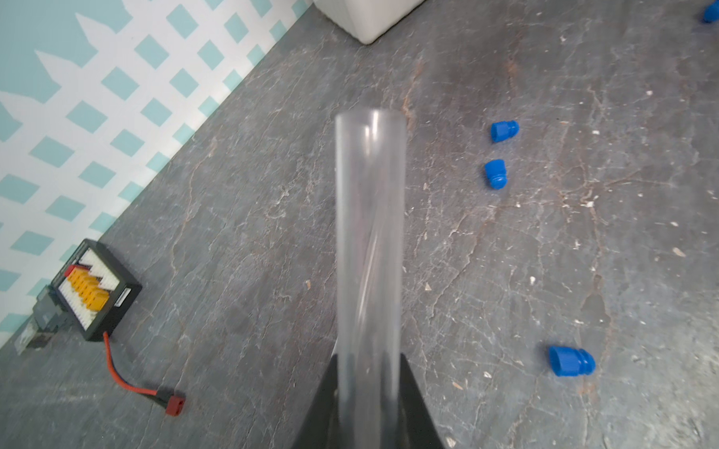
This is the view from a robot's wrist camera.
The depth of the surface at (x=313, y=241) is 270 mm.
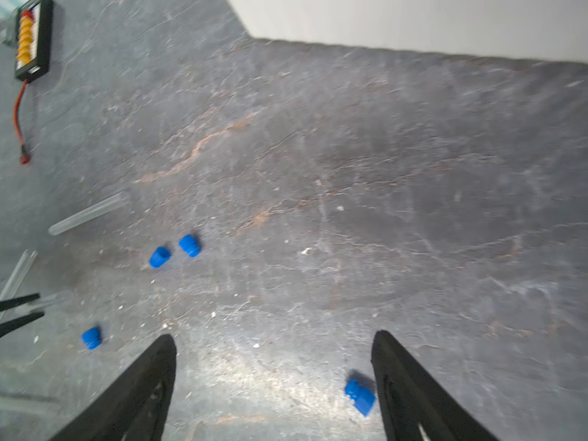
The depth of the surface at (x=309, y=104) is 243 mm.
